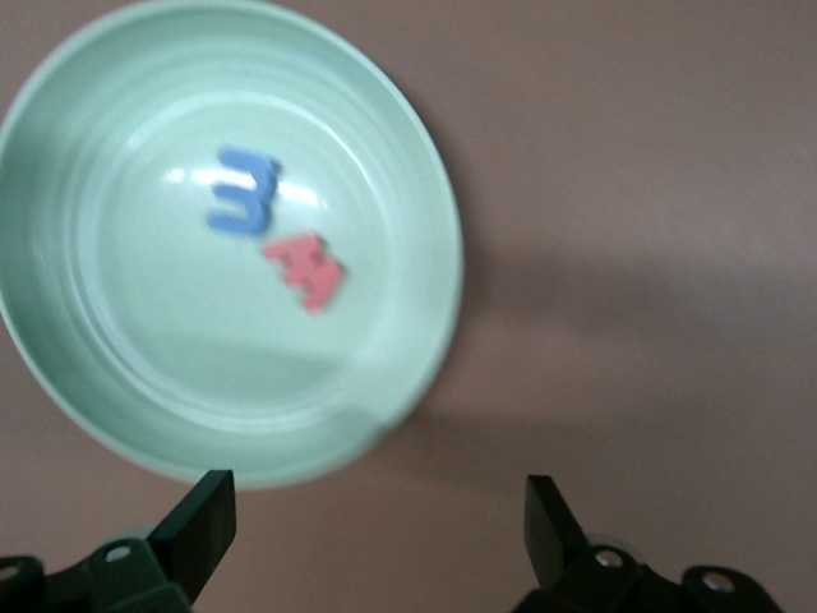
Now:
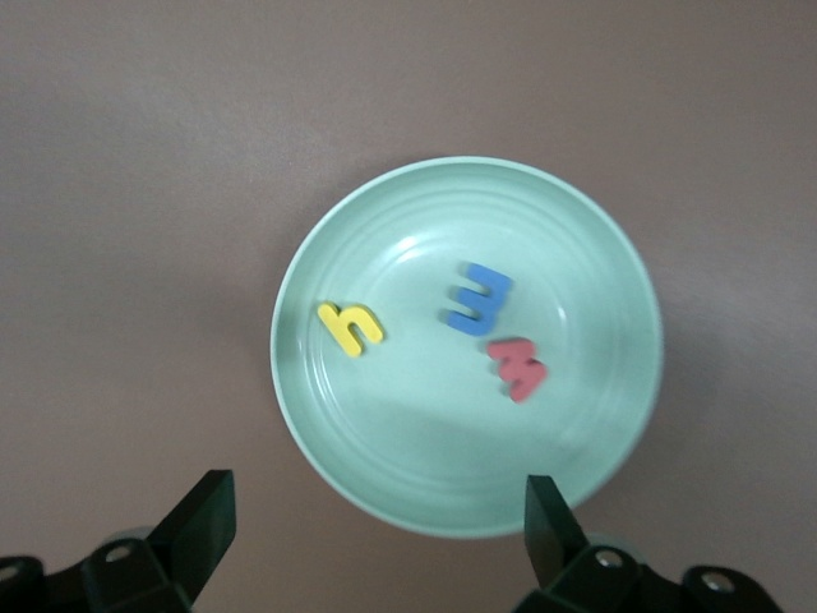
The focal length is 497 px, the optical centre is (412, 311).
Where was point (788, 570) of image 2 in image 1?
[682, 469]
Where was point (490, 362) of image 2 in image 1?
[272, 265]
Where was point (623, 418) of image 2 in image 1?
[431, 306]
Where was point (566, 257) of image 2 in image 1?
[333, 120]
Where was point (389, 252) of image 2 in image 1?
[130, 149]
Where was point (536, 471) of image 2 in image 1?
[351, 391]
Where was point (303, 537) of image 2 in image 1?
[117, 508]
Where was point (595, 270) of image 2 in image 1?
[367, 128]
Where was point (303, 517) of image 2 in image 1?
[112, 486]
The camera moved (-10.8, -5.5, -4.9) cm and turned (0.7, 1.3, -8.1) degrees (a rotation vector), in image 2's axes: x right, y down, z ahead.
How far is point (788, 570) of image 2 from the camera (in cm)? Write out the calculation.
Match in image 1: (682, 469)
Lens distortion: small
With the camera's turn undone = (682, 469) rotated by (-0.7, -1.3, 8.1) degrees = (644, 509)
Shift in x = 644 - 788 = -144 px
Pixels from centre = 644 - 412 = 232 px
Depth = (focal length · move right - pixels from centre · move ahead) / shift = (497 · (-10.8) - 232 · (-4.9)) / (-144) = (-5367.6 - (-1136.8)) / (-144) = -4230.8 / (-144) = 29.4 cm
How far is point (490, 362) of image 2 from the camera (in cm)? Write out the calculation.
Match in image 1: (272, 265)
Lens distortion: small
With the camera's turn undone = (272, 265) rotated by (-0.7, -1.3, 8.1) degrees = (267, 251)
Shift in x = 267 - 490 = -223 px
Pixels from centre = 267 - 412 = -145 px
Depth = (focal length · move right - pixels from centre · move ahead) / shift = (497 · (-10.8) - (-145) · (-4.9)) / (-223) = (-5367.6 - 710.5) / (-223) = -6078.1 / (-223) = 27.3 cm
